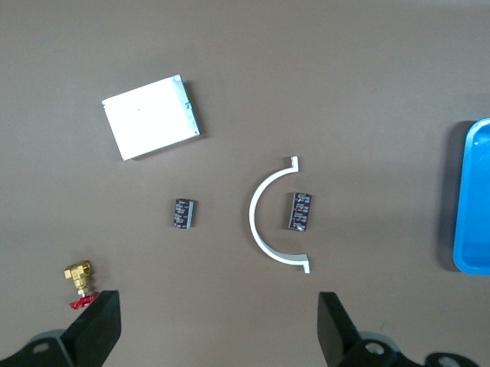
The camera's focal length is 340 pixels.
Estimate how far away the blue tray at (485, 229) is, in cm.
57.0
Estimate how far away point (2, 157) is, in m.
0.570
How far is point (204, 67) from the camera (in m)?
0.556
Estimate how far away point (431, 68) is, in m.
0.558
